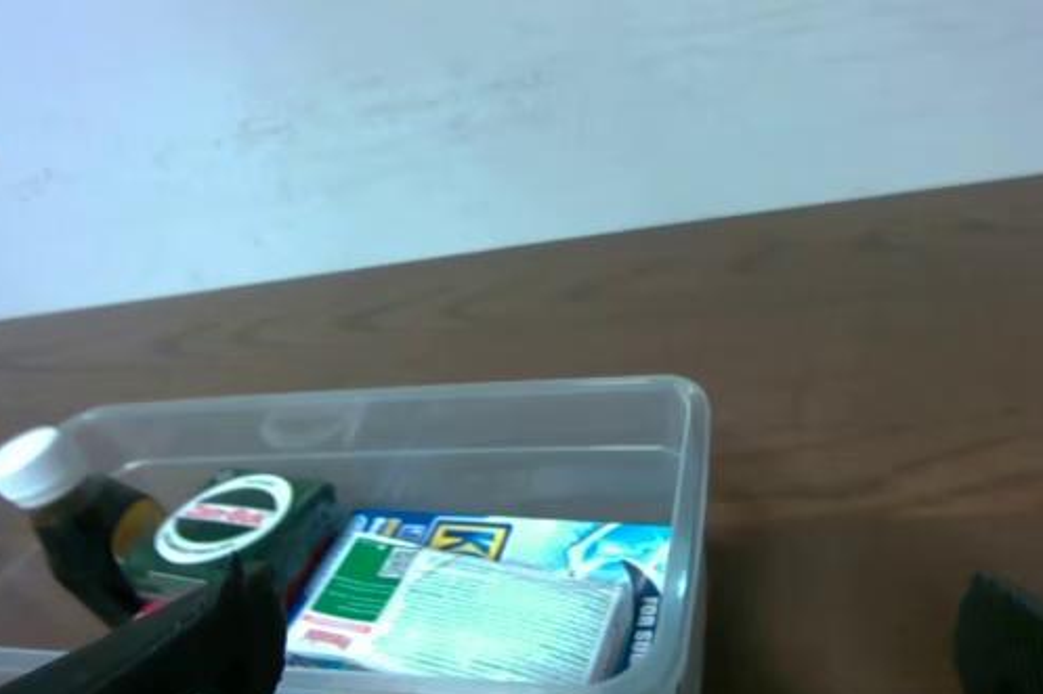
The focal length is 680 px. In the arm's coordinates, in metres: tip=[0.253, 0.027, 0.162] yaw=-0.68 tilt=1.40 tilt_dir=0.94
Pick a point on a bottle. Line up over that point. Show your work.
Bottle: at (93, 514)
Where the gripper would land: below the image
Error right in the image: about -0.252 m
Error up in the image: about 0.145 m
Image right, in the arm's axes = (cos(yaw), sin(yaw)) = (cos(-0.68), sin(-0.68)) = (0.778, -0.629)
Image up, in the arm's axes = (-sin(yaw), cos(yaw)) = (0.629, 0.778)
Move = error right * image right + error up * image up = -0.252 * (0.778, -0.629) + 0.145 * (0.629, 0.778) = (-0.105, 0.271) m
Goal = tip + move = (0.253, 0.027) + (-0.105, 0.271) = (0.148, 0.298) m
Distance to move = sqrt((-0.105)^2 + 0.271^2) = 0.291 m
Lined up already (within 0.02 m)? 0.291 >= 0.02, so no
